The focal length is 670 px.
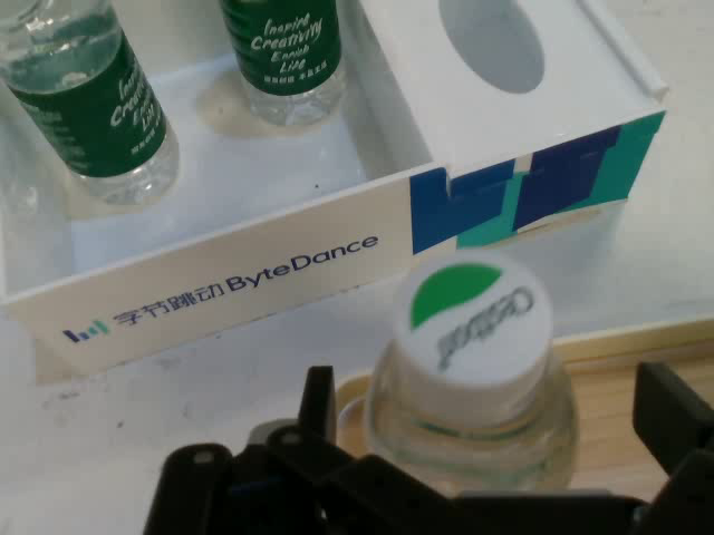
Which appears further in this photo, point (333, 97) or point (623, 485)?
point (333, 97)

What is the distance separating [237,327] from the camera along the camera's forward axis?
0.35m

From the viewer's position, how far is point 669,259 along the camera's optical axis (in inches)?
13.61

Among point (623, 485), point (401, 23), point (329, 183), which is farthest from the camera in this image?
point (329, 183)

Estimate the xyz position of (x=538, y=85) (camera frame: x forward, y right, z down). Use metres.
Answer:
(0.310, 0.082, -0.083)

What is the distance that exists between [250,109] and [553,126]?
0.663ft

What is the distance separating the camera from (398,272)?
1.172 ft

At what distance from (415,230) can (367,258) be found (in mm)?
28

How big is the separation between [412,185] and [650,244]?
14.2 cm

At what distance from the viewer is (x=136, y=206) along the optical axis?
389 mm

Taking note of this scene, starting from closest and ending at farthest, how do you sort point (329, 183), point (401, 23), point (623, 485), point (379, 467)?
point (379, 467), point (623, 485), point (401, 23), point (329, 183)

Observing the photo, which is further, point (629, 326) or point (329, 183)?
point (329, 183)

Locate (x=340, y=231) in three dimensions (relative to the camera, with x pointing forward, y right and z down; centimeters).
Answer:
(30.7, -0.8, -1.6)

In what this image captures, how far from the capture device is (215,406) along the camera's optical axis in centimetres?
33.3

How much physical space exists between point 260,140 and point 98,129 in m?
0.10

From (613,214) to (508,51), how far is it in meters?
0.10

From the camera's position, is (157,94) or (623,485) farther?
(157,94)

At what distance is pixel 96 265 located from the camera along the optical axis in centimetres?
37.7

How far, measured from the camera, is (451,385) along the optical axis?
0.13 m

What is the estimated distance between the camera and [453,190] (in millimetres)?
301

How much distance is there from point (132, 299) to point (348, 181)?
0.14 meters

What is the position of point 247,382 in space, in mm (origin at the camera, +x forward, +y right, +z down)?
(338, -55, 58)

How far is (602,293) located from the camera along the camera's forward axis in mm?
340
